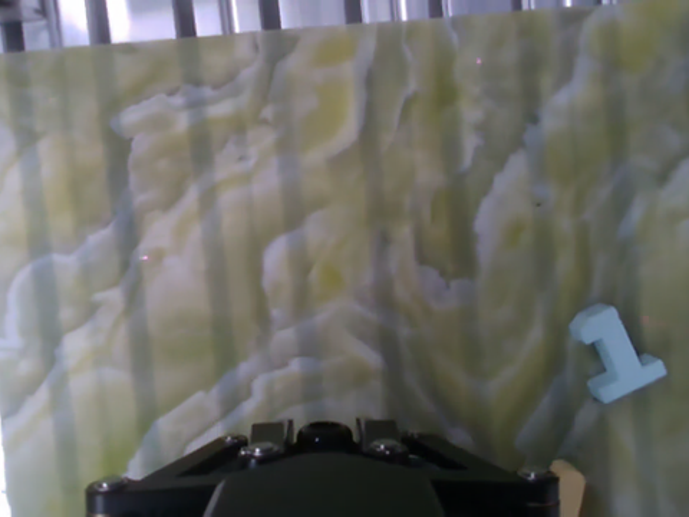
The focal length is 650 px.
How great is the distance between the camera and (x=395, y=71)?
1.011 ft

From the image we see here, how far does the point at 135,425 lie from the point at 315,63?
19.3cm

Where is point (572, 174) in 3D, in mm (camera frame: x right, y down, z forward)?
(110, -41, 315)

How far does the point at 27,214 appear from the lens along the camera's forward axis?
30.3cm

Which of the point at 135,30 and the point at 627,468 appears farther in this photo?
the point at 627,468

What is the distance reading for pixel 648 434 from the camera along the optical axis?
1.063 feet

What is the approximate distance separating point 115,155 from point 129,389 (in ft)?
0.366

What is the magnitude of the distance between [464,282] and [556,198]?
0.197 ft

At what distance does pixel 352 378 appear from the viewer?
1.036ft

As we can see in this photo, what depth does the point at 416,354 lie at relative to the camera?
0.317m

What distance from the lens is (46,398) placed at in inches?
12.18

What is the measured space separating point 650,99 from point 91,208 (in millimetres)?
273

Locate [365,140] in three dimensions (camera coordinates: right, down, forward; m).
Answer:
(0.010, -0.057, 0.309)

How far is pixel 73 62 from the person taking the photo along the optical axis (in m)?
0.300

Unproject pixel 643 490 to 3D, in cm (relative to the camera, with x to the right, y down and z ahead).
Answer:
(14.8, 11.5, 32.5)

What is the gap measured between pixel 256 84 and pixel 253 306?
0.106 metres

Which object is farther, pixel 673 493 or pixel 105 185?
pixel 673 493

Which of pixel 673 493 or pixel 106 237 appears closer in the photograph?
pixel 106 237

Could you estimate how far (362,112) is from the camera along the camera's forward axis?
30.9cm

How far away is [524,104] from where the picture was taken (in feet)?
1.025

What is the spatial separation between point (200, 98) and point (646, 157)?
0.216 metres
